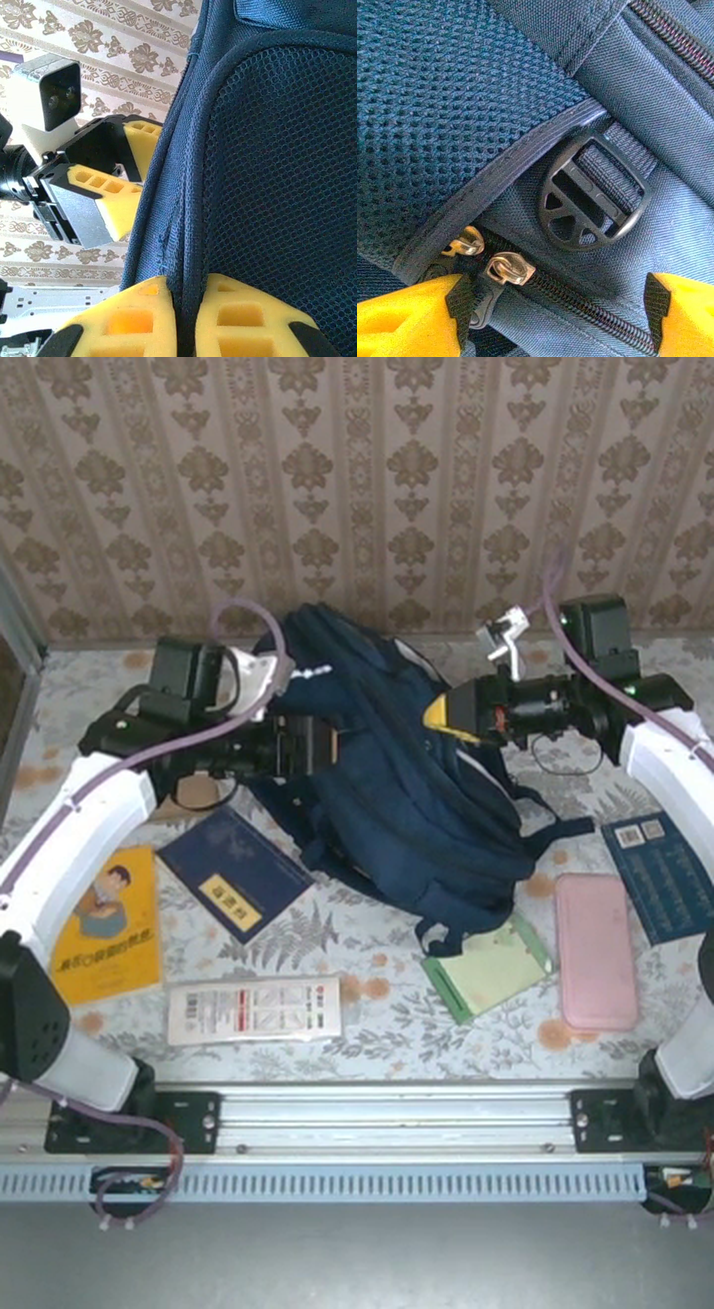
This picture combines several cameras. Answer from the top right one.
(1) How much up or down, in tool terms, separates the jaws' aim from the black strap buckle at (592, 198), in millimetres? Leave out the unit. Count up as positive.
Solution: 26
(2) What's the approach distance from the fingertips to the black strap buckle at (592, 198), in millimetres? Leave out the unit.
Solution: 11
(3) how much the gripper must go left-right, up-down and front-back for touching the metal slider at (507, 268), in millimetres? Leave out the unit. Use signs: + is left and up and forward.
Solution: (16, 7, 0)
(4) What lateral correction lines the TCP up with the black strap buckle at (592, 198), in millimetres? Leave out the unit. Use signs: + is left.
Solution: -10
